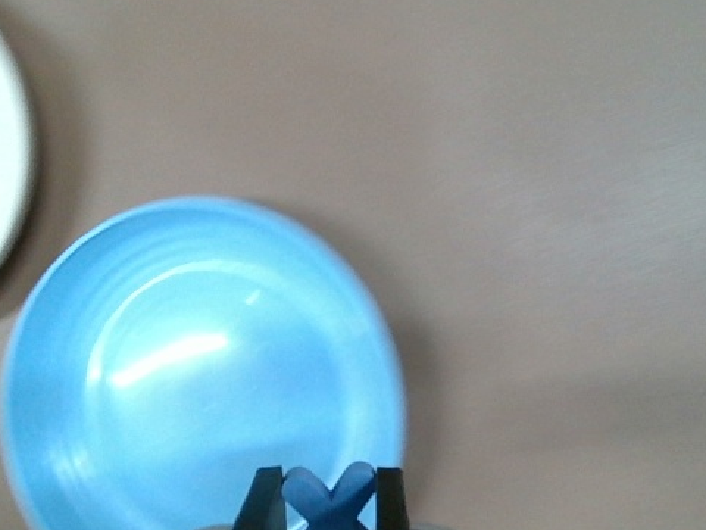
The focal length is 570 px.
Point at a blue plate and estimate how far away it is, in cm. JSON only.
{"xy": [197, 346], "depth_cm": 28.0}
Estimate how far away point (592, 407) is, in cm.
25.3
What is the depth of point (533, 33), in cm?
25.9
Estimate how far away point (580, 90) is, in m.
0.26
